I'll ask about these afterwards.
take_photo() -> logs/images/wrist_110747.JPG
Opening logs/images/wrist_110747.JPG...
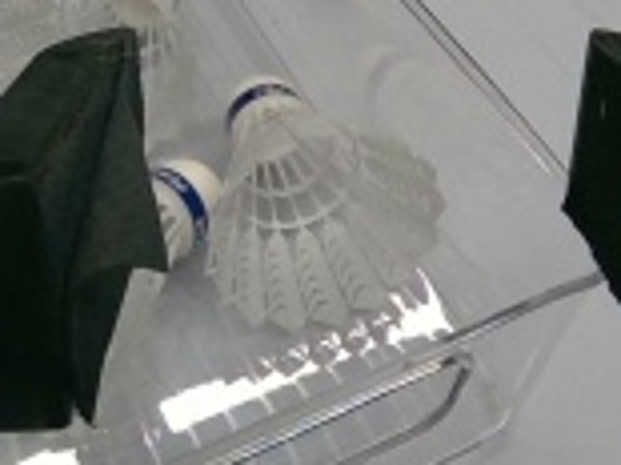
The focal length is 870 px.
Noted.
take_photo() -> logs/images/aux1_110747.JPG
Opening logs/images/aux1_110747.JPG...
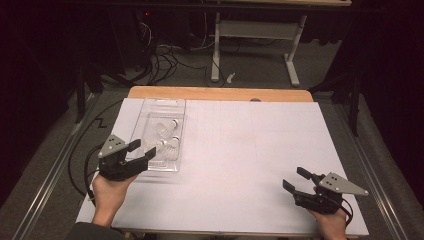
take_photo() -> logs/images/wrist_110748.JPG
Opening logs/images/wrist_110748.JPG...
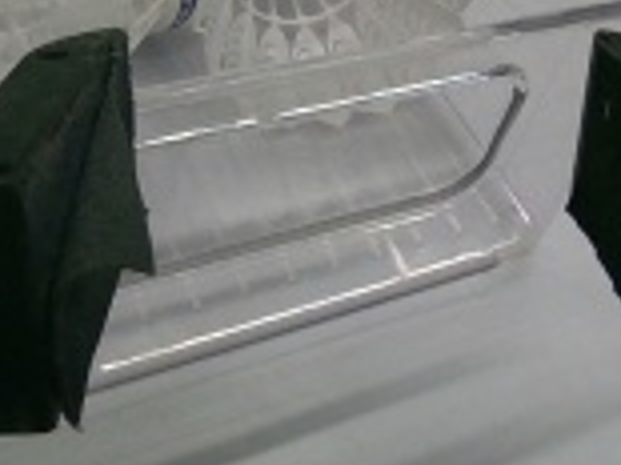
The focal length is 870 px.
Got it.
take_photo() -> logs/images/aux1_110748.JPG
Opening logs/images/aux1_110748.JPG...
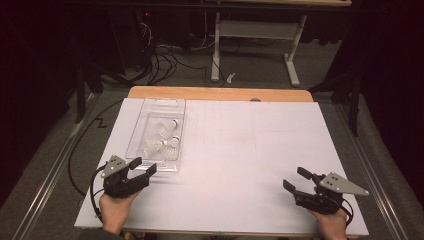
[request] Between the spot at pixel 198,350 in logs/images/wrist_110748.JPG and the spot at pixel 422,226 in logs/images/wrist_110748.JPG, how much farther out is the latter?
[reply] 29 millimetres
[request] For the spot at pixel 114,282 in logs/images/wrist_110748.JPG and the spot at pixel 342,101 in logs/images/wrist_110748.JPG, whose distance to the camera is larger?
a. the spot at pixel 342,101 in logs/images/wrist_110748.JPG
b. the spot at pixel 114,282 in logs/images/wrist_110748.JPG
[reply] a.
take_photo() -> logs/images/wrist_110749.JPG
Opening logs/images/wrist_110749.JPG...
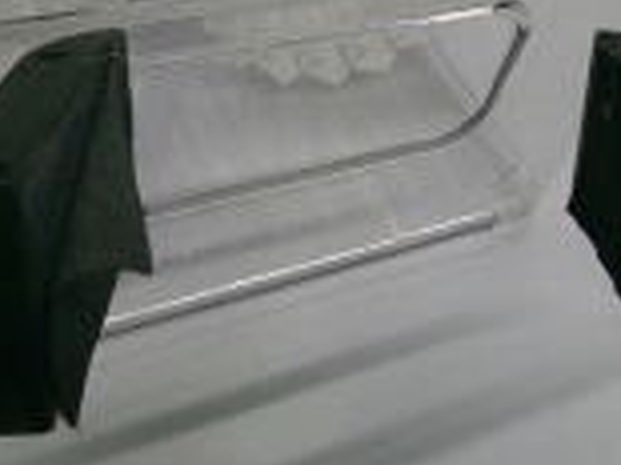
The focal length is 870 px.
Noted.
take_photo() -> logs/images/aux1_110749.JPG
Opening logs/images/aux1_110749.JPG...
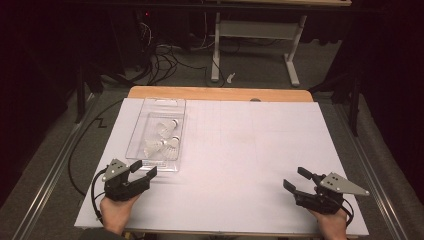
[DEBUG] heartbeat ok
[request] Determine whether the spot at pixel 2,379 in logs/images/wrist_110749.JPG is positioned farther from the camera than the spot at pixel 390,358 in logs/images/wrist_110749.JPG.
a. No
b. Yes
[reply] a.
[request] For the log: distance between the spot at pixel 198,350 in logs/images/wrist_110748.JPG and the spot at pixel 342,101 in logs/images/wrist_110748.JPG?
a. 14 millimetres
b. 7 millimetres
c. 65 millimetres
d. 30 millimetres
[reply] c.
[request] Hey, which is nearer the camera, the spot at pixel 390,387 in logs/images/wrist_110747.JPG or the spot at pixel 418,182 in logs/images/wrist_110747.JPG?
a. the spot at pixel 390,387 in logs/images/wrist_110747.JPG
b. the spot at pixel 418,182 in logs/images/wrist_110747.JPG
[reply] a.
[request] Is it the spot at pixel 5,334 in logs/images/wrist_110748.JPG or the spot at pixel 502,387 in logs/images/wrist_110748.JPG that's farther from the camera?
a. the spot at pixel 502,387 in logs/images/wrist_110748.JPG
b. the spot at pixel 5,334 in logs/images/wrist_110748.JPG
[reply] a.
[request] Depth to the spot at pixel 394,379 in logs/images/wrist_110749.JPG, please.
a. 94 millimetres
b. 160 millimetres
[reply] b.
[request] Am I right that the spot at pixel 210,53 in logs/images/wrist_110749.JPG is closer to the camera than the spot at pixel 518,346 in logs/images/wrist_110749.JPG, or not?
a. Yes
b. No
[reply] a.
